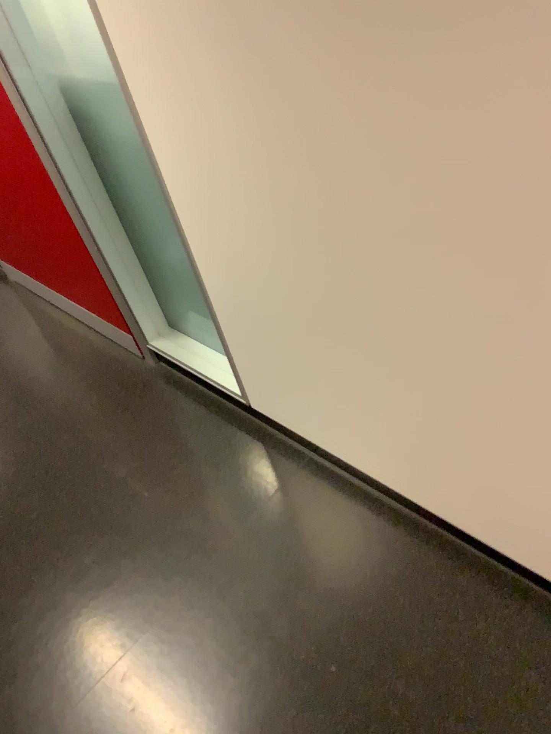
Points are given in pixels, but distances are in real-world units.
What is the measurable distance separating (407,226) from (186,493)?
100 centimetres

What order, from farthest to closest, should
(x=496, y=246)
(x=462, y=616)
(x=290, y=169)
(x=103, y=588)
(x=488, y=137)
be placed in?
(x=103, y=588) > (x=462, y=616) > (x=290, y=169) > (x=496, y=246) > (x=488, y=137)

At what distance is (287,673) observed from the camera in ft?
3.86

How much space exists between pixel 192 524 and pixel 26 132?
3.40 ft

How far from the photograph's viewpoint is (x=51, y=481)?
1684mm

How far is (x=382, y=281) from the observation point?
0.89 metres

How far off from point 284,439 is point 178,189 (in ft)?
2.37

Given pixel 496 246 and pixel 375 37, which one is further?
pixel 496 246

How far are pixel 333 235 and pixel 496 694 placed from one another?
852mm

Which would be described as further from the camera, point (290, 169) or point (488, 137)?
point (290, 169)

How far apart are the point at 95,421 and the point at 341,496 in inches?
31.9

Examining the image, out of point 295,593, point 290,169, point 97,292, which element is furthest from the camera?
point 97,292

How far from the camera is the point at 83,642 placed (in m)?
1.32

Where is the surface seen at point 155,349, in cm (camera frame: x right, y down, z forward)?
(-38, -3, 193)

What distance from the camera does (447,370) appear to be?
0.92 m

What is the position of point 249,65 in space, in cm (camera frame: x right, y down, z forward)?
(-3, -39, 80)

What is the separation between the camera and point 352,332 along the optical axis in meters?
1.03

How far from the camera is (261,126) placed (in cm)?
86

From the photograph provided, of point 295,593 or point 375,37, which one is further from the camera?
point 295,593

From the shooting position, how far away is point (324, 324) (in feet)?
3.55

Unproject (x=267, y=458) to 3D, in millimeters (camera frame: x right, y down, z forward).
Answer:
(-18, 256, 1561)

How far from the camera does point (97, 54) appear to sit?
47.5 inches

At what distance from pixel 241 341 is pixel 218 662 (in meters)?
0.67
